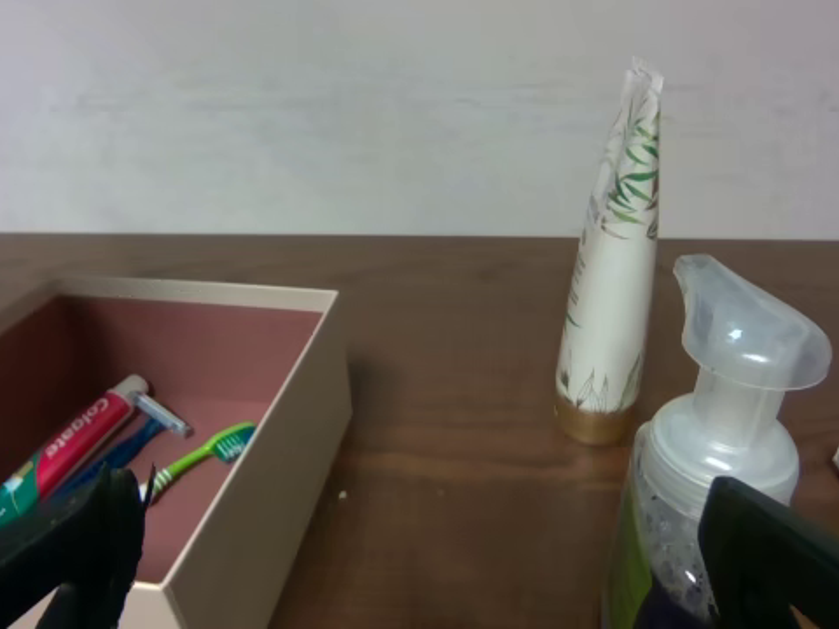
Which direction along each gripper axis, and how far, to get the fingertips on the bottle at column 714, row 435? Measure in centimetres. right by 8.3 centimetres, down by 2.8 centimetres, forward by 6.0 centimetres
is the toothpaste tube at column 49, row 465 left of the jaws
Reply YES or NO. YES
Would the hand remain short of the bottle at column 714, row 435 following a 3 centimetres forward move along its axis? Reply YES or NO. YES
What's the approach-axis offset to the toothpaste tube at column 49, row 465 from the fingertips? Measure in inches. approximately 6.9 inches
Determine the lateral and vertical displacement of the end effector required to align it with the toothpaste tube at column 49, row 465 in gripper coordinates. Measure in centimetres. left by 20.5 centimetres, down by 13.5 centimetres
